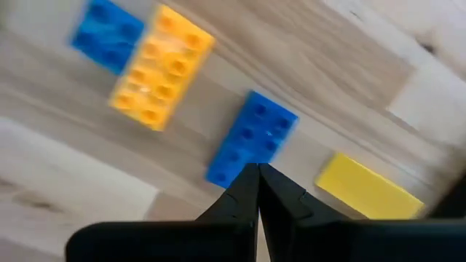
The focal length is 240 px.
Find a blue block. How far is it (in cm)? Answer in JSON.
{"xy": [109, 31], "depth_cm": 12.7}
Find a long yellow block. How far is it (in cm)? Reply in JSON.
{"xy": [369, 193], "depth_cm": 17.5}
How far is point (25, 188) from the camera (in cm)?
16.7
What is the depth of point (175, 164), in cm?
16.9
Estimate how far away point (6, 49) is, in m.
0.141
